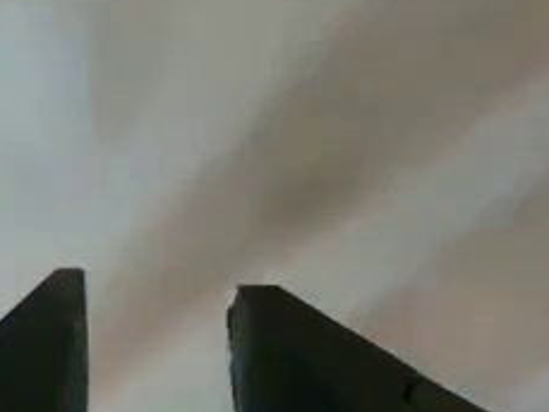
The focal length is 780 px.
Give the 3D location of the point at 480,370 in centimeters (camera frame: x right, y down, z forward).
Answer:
(4.0, 3.3, 17.0)

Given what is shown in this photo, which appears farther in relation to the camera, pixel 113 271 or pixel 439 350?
pixel 439 350

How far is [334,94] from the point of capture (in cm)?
11.5

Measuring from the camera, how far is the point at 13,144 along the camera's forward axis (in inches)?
4.49

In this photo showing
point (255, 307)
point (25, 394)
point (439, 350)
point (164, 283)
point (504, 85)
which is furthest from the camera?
point (439, 350)

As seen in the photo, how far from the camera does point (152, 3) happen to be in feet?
0.331

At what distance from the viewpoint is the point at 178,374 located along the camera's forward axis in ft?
0.533

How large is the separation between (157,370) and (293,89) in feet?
0.242

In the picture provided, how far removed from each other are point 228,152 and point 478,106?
0.036 m

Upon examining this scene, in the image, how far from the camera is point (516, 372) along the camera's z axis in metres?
0.172

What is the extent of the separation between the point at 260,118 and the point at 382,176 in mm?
23

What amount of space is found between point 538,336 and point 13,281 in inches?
3.94

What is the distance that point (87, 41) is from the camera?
104 mm

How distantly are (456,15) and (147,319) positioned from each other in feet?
0.255

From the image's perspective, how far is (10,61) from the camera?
4.08 inches

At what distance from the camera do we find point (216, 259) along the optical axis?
0.138 meters

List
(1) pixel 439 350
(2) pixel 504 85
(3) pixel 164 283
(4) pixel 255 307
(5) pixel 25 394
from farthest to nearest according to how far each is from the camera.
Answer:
(1) pixel 439 350 → (3) pixel 164 283 → (2) pixel 504 85 → (4) pixel 255 307 → (5) pixel 25 394

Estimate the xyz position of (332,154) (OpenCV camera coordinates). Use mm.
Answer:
(8, -8, 124)

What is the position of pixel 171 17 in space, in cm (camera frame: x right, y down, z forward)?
(-1.4, -2.5, 10.3)

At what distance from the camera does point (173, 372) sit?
0.162 meters

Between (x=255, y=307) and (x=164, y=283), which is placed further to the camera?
(x=164, y=283)

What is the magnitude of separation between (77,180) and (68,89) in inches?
0.71
